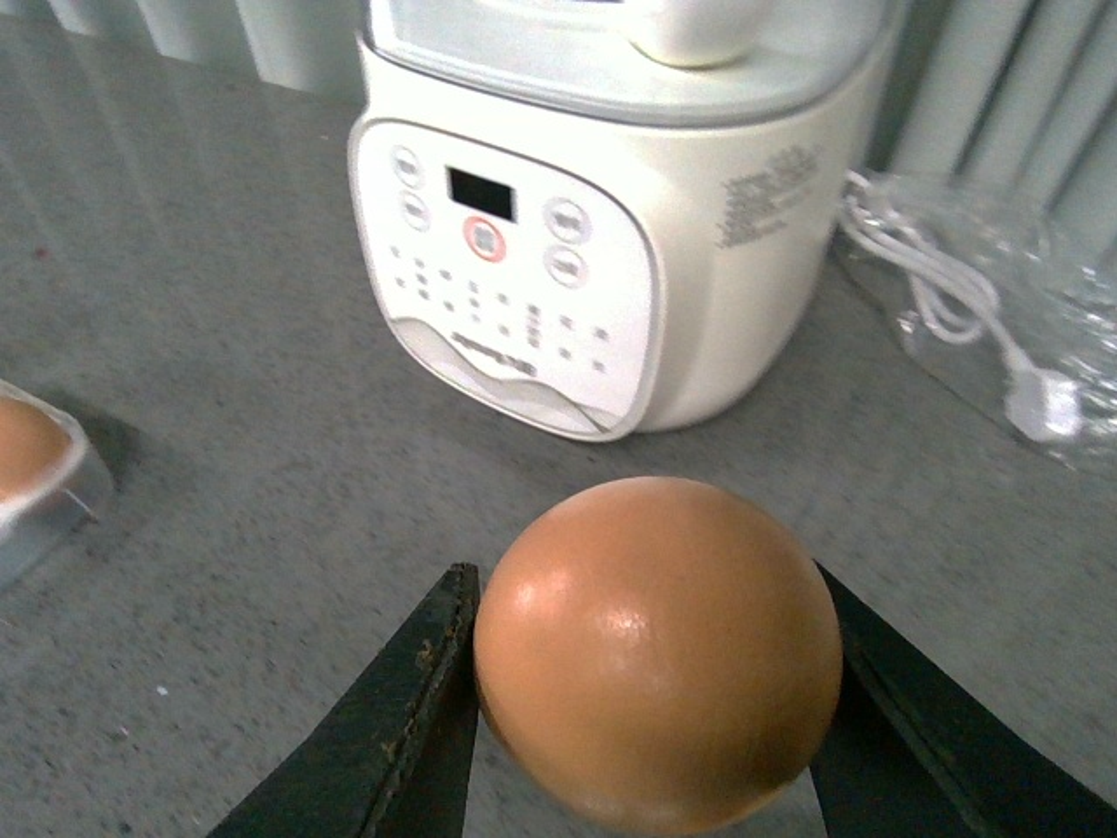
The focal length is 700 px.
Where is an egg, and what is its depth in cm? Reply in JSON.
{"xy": [655, 648], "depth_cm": 7.0}
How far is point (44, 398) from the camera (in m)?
0.371
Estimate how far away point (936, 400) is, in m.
0.369
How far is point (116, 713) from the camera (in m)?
0.258
